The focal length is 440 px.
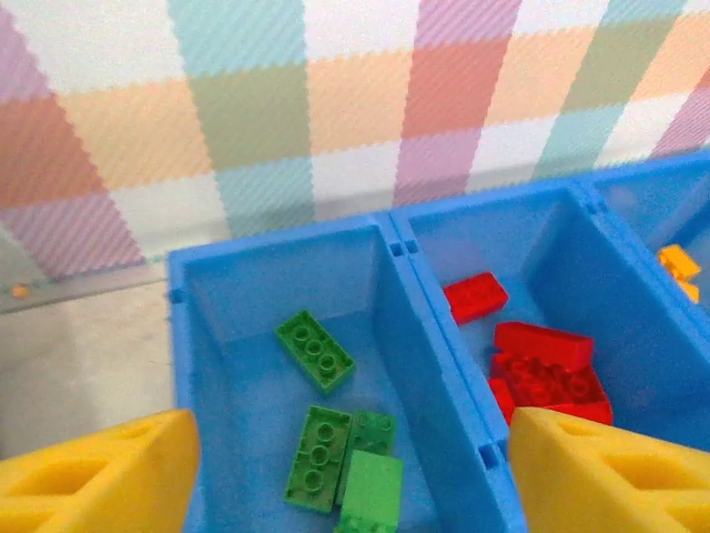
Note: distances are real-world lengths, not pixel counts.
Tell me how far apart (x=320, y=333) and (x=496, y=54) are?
0.280 m

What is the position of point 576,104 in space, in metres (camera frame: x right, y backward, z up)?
(0.234, -0.444, 0.168)

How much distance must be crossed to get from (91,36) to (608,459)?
33.6cm

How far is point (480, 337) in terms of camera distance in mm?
375

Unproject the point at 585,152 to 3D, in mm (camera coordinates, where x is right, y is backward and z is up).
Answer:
(278, -508, 135)

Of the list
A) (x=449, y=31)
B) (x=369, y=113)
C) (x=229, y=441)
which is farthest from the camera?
(x=369, y=113)

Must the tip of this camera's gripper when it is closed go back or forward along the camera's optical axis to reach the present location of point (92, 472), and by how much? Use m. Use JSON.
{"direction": "back", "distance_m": 0.024}

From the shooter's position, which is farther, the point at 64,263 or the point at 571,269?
the point at 64,263

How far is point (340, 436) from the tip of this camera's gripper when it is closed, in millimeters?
233

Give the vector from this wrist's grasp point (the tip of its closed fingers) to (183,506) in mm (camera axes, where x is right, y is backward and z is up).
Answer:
(-34, 7, -12)

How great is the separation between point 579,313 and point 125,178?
38.1 centimetres

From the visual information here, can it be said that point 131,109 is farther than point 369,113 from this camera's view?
No

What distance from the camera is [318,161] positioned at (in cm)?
40.2

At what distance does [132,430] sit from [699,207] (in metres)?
0.476

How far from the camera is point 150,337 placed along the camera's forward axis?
1.208 ft

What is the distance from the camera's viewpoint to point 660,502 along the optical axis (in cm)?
5.7

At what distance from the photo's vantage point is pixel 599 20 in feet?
1.230

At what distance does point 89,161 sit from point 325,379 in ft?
0.813

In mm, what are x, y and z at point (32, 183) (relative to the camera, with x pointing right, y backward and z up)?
(-244, -332, 65)

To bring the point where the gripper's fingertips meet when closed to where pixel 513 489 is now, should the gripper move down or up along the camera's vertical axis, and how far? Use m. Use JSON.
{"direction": "down", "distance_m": 0.070}

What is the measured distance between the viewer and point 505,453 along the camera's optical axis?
0.217 metres

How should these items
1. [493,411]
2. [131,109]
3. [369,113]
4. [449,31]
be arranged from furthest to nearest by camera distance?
[369,113]
[449,31]
[131,109]
[493,411]

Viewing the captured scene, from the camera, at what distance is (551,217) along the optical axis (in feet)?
1.153

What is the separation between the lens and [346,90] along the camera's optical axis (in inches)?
13.93

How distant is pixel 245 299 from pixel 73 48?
0.196m

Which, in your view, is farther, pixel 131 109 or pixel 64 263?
pixel 64 263

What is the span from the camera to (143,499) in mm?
70
